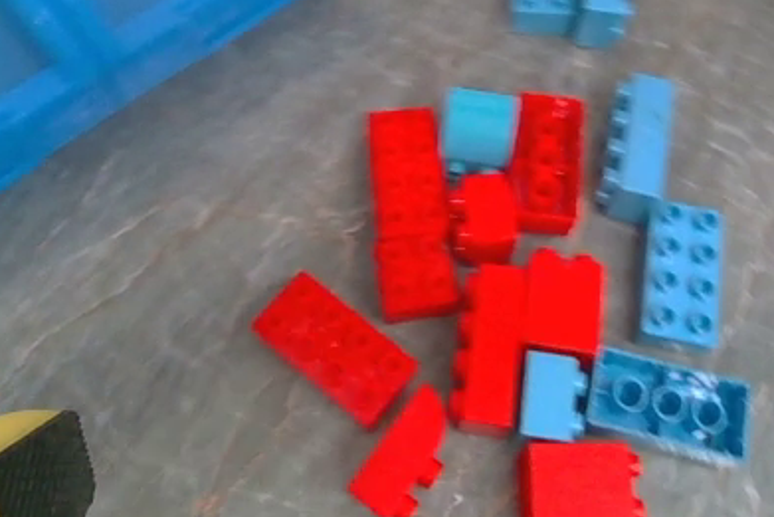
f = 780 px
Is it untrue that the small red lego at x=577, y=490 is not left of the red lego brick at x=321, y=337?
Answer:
no
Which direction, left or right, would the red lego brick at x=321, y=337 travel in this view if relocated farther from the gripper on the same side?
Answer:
left
